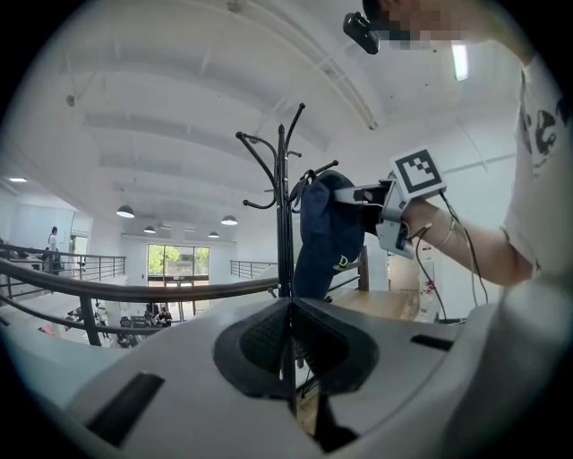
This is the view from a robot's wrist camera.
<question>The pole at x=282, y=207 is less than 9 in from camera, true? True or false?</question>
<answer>false</answer>
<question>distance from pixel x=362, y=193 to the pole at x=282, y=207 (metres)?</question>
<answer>0.261 m</answer>
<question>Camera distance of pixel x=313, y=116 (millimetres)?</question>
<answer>2118 mm</answer>
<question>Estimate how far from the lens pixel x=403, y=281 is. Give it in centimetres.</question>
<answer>224.9 cm</answer>
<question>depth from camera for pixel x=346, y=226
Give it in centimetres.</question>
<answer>25.2 cm</answer>
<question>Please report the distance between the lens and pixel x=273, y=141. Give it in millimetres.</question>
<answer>2759 mm</answer>
